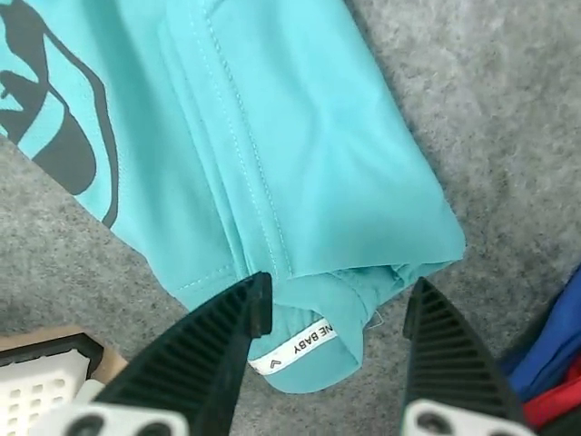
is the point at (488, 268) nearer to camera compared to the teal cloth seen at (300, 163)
No.

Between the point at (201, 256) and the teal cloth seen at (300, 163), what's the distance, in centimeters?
6.0

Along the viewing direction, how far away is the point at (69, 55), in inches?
6.1

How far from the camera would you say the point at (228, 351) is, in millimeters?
97

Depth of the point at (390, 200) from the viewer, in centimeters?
17.2

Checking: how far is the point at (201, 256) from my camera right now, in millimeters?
181

